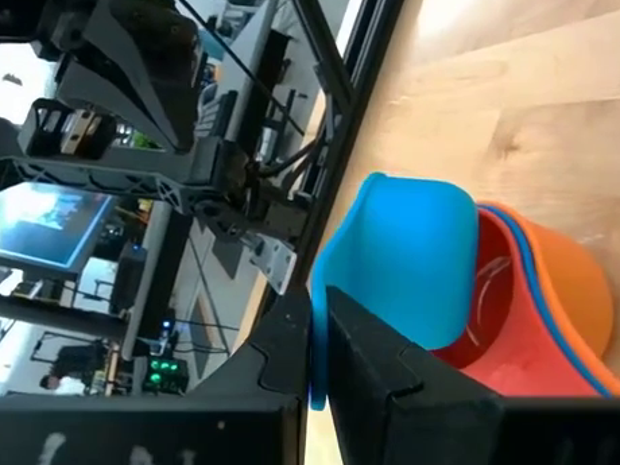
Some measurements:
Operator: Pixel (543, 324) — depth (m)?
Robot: Estimated at 0.159 m.
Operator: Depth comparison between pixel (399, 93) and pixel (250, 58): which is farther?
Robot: Probably pixel (250, 58).
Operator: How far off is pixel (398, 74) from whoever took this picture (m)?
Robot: Looks like 0.433 m.
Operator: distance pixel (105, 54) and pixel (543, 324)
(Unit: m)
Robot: Around 0.237 m.
